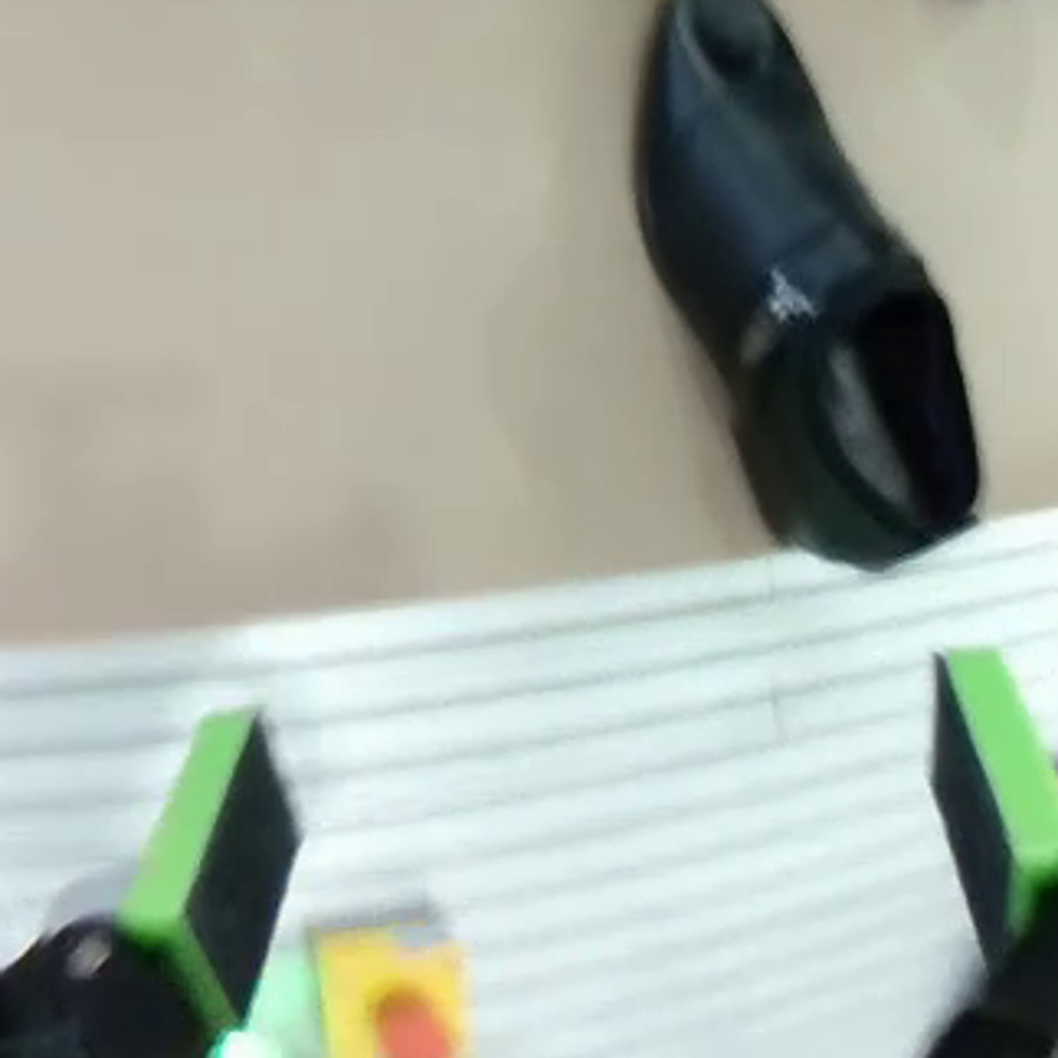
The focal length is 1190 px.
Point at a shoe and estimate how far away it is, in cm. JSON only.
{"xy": [820, 319], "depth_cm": 44.5}
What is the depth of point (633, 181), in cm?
51.2
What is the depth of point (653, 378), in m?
0.51
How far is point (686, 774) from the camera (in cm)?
66.3
